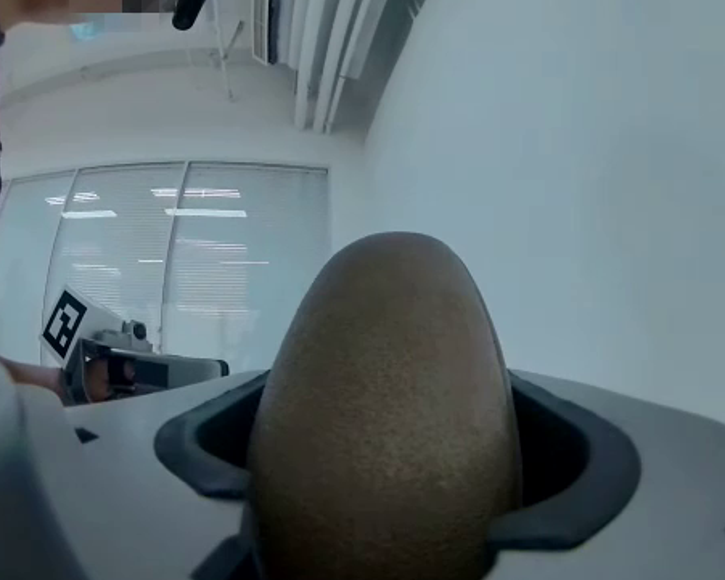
The direct distance between the surface at (357, 116) and the surface at (185, 346) works out to 2.31 metres.
The surface at (233, 122) has a depth from the camera of 1.65 metres.
Between the surface at (452, 235) and the surface at (225, 310), the one lying at greater depth is the surface at (225, 310).
A straight line from the surface at (222, 288) to the surface at (452, 235) would be 1.42 metres long.
As far as I can tell, the surface at (463, 236) is 0.71 metres from the camera.
